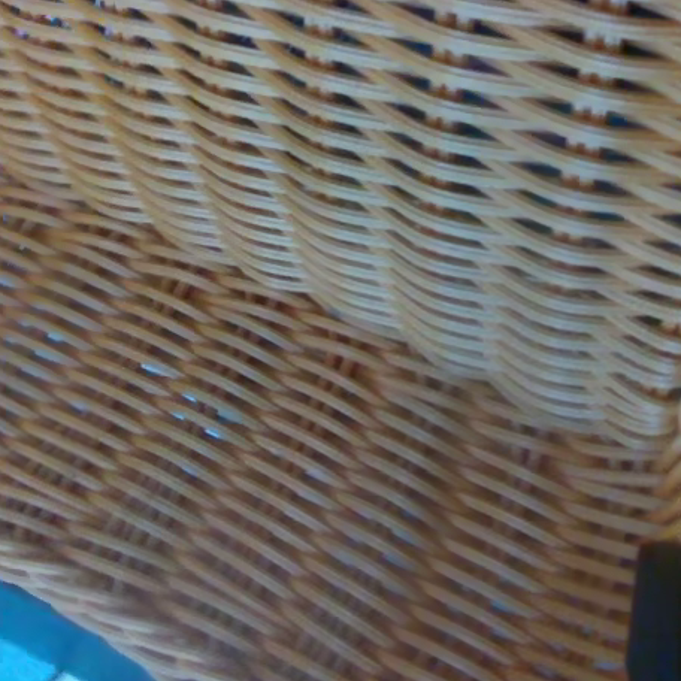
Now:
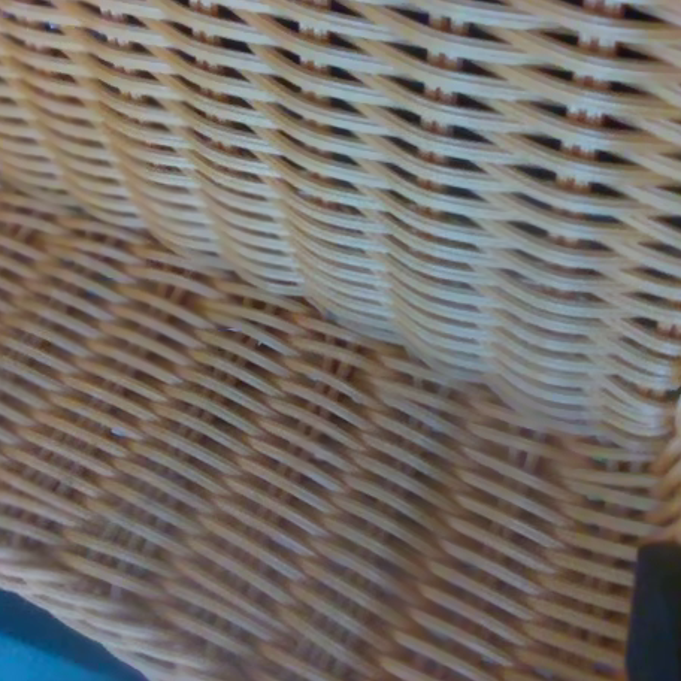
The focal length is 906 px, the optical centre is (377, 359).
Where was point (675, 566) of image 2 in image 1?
on the gripper
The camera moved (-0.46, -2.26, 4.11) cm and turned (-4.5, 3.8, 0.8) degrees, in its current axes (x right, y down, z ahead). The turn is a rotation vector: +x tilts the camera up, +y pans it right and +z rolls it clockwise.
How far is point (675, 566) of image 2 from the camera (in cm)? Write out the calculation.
Same point in image 1: it moves with the camera, so can't triangulate
Estimated depth ≈ 11.4 cm
